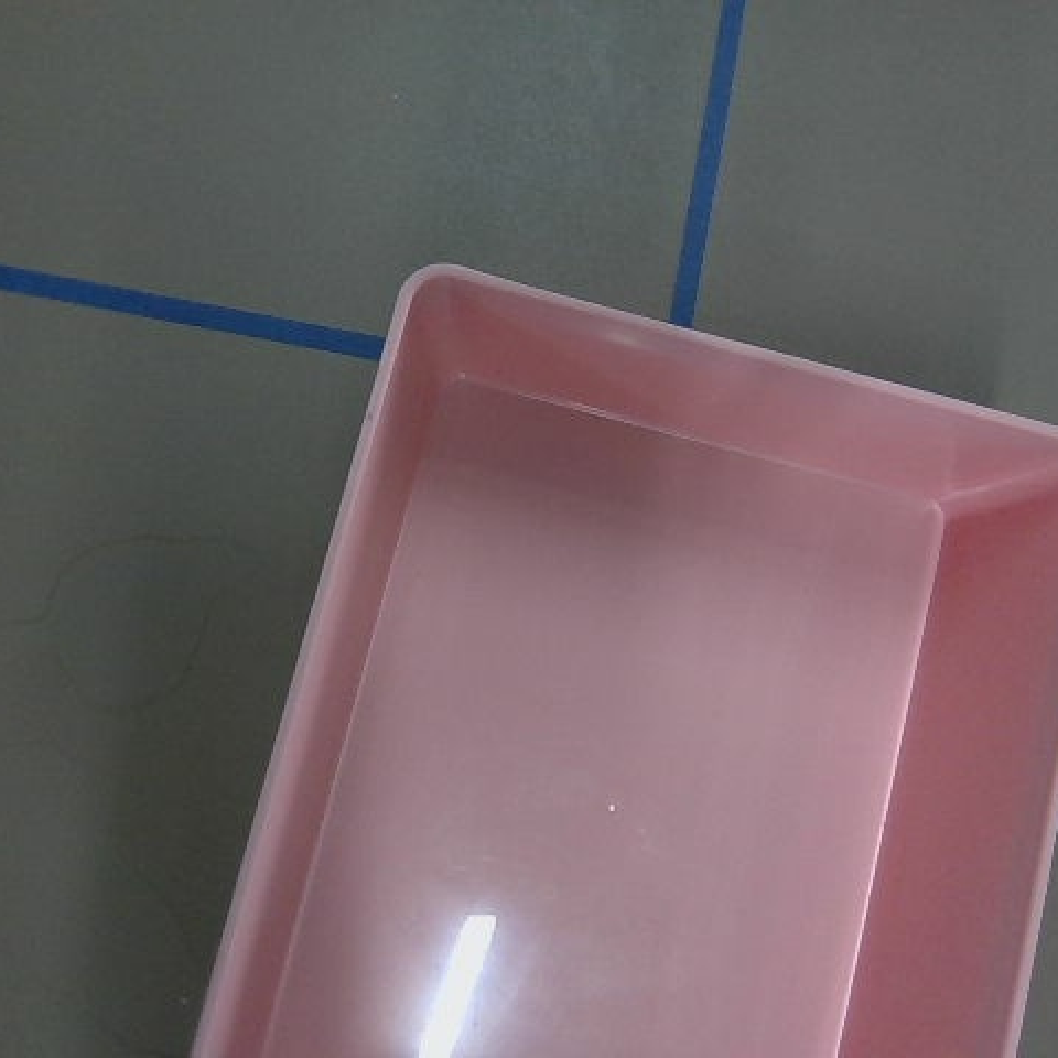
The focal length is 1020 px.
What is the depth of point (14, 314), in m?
0.413
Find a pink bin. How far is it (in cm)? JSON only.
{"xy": [677, 728], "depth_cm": 41.8}
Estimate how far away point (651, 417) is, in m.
0.420
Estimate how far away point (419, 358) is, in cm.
36.2
